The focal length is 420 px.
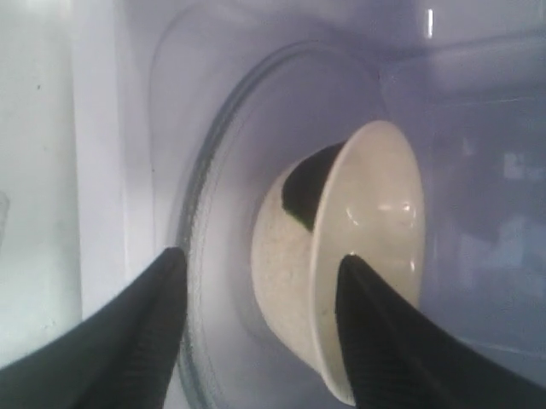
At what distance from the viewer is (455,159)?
0.387 m

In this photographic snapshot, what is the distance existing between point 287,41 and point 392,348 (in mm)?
196

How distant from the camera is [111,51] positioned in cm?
16.0

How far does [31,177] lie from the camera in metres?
0.174

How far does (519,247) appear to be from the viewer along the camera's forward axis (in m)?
0.363

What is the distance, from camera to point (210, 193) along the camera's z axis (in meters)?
0.195

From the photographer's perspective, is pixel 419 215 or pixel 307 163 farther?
pixel 419 215

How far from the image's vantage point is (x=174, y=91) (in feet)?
0.587

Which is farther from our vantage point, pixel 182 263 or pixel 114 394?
pixel 182 263

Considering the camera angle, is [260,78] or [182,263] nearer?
[182,263]

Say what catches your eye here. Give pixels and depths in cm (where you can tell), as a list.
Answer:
- turntable (221,170): 20.0 cm
- bowl (367,256)

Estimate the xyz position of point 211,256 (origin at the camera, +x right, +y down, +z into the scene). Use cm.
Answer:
(-2.9, 3.2, 19.7)

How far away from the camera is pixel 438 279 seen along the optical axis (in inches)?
15.59

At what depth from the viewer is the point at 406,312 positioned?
90 mm

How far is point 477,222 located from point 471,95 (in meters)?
0.113

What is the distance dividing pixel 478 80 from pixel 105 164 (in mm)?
308

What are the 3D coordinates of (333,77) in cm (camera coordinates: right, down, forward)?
(4.1, -7.4, 28.4)

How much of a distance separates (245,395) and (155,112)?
151 millimetres
